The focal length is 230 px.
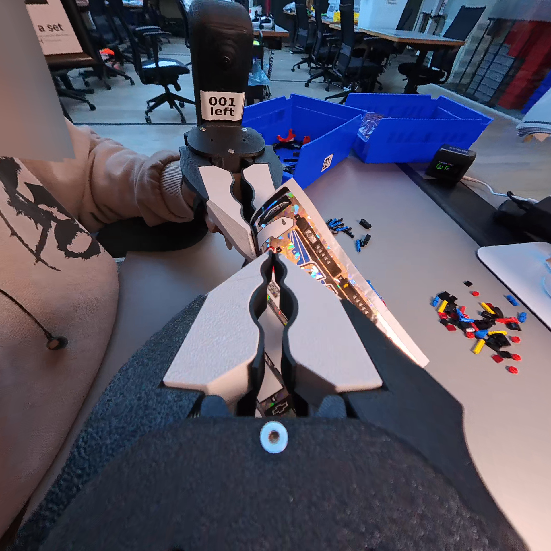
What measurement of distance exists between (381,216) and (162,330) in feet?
1.482

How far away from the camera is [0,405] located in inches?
6.76

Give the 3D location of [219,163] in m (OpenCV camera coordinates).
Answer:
(-0.050, -0.101, 0.208)

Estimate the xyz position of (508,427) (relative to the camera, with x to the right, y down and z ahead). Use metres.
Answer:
(0.224, 0.146, 0.222)

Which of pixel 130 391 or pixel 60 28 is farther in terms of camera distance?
pixel 60 28

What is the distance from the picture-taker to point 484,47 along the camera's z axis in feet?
12.441

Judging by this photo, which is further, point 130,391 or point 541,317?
point 541,317

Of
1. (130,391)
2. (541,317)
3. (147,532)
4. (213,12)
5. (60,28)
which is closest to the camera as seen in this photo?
(147,532)

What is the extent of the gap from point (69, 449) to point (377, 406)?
27.2 centimetres

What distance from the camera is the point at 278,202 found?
151 millimetres

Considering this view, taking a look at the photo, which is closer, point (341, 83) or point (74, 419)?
point (74, 419)

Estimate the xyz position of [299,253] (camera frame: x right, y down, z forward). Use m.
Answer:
(0.015, -0.014, 0.144)

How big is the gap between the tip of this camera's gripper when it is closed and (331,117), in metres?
0.590

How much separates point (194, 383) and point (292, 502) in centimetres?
3.6

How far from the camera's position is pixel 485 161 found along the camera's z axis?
7.512 feet

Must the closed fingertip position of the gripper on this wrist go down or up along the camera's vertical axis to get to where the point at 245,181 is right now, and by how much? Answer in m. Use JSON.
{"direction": "up", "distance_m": 0.066}

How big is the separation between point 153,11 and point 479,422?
6.533 meters

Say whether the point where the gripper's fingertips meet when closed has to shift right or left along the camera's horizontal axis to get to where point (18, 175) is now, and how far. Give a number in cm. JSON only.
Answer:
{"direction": "left", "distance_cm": 25.5}

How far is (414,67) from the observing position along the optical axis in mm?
2624

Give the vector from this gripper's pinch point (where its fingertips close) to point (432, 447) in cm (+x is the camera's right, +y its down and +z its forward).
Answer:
(3.5, 5.3, -10.1)

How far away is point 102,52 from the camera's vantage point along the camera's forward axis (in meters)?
3.412

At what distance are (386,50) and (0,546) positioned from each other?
13.370 ft

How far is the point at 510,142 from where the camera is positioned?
269.6 cm

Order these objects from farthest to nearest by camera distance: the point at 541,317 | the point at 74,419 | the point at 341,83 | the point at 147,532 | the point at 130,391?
the point at 341,83
the point at 541,317
the point at 74,419
the point at 130,391
the point at 147,532

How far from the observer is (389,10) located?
3.103 metres

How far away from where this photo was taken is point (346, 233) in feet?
1.325
